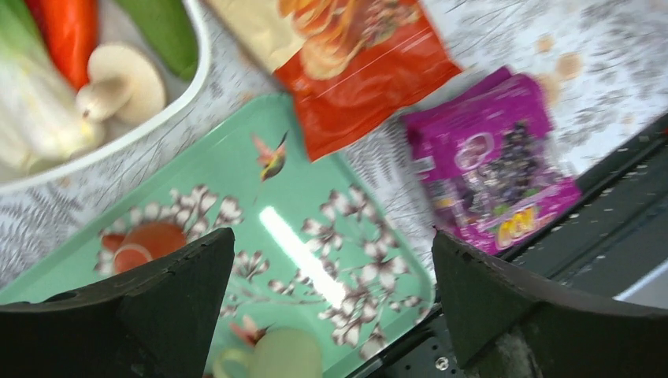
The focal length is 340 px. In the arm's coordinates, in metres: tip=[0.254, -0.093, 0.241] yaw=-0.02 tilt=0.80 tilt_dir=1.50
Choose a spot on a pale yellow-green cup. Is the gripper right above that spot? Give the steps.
Pale yellow-green cup: pixel (286, 356)
Going straight down, the gripper lands at: (322, 193)
Offset right in the image ≈ -0.038 m
Offset up in the image ≈ -0.164 m
Image right, in the arm's axes = (cos(yaw), sin(yaw)) = (cos(-0.02), sin(-0.02)) = (1.000, -0.020)
Image up, in the arm's axes = (-sin(yaw), cos(yaw)) = (0.020, 1.000)
Move = offset right × image right + offset up × image up = -0.038 × (1.000, -0.020) + (-0.164) × (0.020, 1.000) = (-0.041, -0.163) m
Goal = tip + move = (0.254, -0.093) + (-0.041, -0.163) = (0.213, -0.256) m
Distance to move = √((-0.041)² + (-0.163)²) = 0.168 m
Lined up (within 0.02 m)? 0.168 ≥ 0.02, so no
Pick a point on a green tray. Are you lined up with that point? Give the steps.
Green tray: pixel (330, 277)
Going straight down, the gripper lands at: (322, 193)
Offset right in the image ≈ 0.009 m
Offset up in the image ≈ -0.097 m
Image right, in the arm's axes = (cos(yaw), sin(yaw)) = (cos(-0.02), sin(-0.02)) = (1.000, -0.020)
Image up, in the arm's axes = (-sin(yaw), cos(yaw)) = (0.020, 1.000)
Move = offset right × image right + offset up × image up = 0.009 × (1.000, -0.020) + (-0.097) × (0.020, 1.000) = (0.007, -0.097) m
Goal = tip + move = (0.254, -0.093) + (0.007, -0.097) = (0.261, -0.190) m
Distance to move = √(0.007² + (-0.097)²) = 0.097 m
Lined up (within 0.02 m)? 0.097 ≥ 0.02, so no
